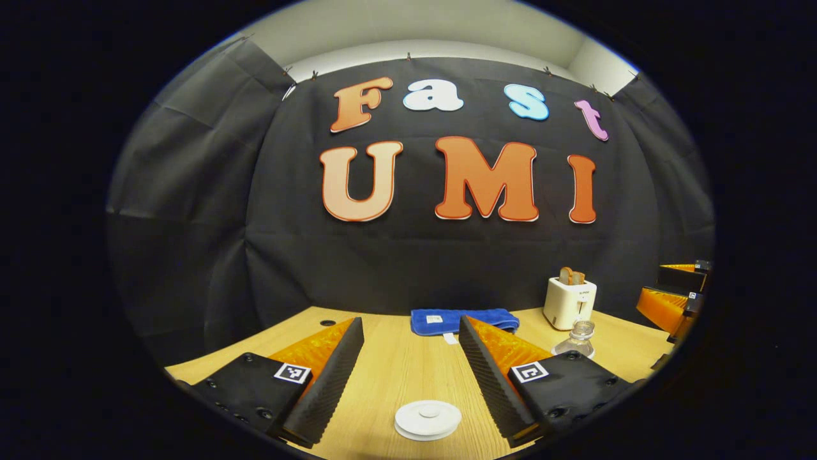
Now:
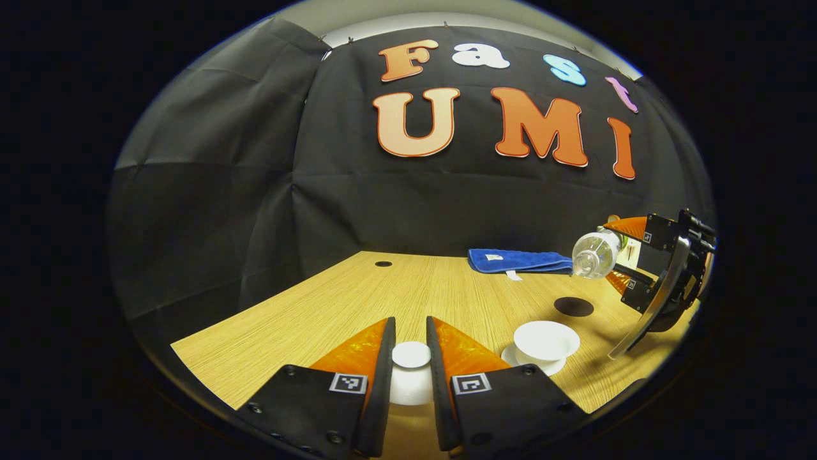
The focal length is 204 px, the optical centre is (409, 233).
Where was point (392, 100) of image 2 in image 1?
[337, 156]
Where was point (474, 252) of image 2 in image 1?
[416, 313]
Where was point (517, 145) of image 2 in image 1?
[458, 206]
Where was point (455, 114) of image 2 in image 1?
[396, 173]
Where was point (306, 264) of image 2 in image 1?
[264, 315]
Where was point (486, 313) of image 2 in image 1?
[404, 381]
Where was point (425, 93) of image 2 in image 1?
[368, 148]
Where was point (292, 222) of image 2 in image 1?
[246, 277]
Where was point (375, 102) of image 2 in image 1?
[322, 157]
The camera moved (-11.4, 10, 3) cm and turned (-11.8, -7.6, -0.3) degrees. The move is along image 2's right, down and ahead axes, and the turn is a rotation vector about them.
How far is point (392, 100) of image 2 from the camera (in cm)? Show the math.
Same point in image 1: (337, 156)
Lens distortion: too large to triangulate
Depth by eye ≈ 62.4 cm
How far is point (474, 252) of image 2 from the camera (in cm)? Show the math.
Same point in image 1: (416, 313)
Lens distortion: too large to triangulate
Depth by eye ≈ 69.2 cm
